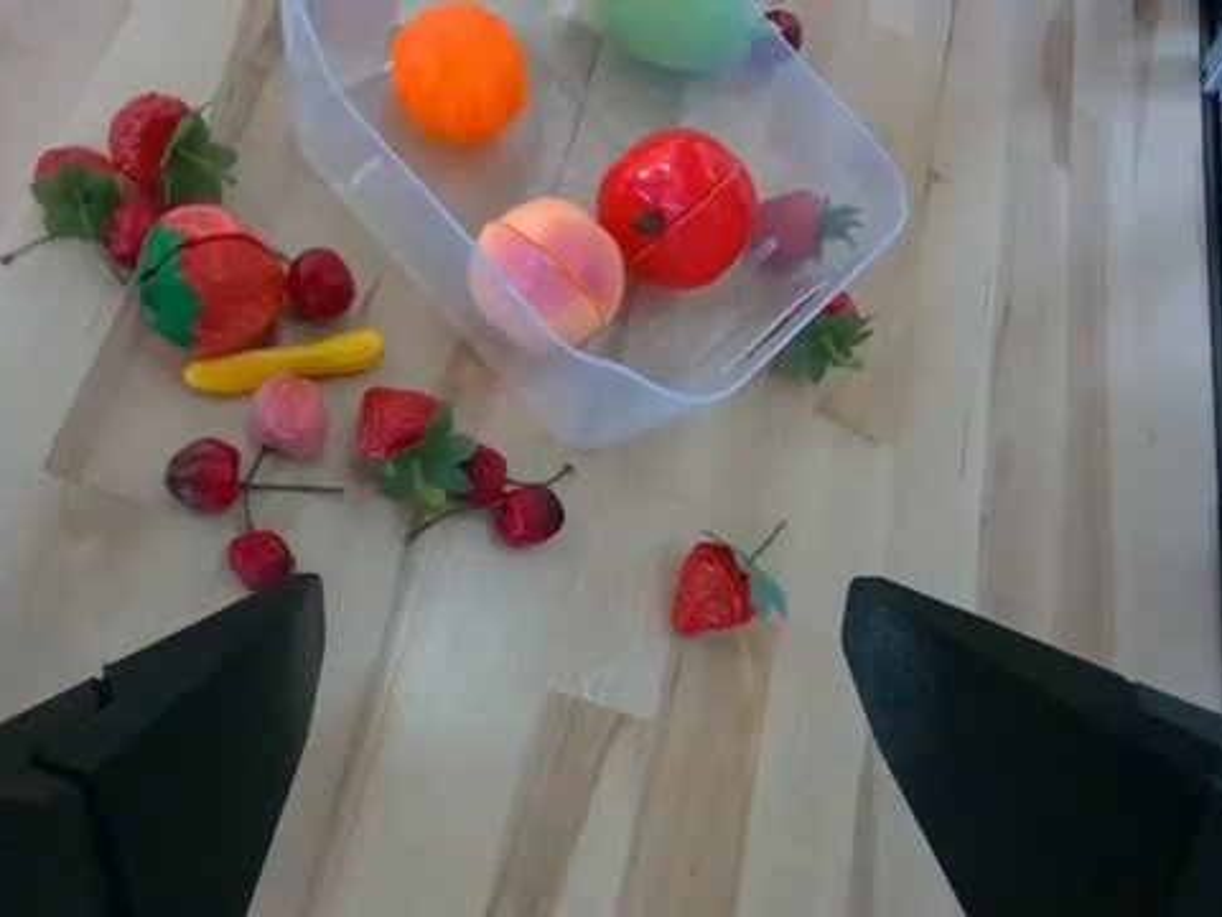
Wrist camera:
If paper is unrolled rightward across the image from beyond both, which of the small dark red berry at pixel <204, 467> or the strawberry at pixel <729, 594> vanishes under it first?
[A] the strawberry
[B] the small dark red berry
B
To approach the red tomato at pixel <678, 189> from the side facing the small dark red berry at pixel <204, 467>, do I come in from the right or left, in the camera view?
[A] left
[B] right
A
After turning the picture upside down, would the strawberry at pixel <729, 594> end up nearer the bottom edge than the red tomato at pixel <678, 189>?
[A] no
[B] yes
A
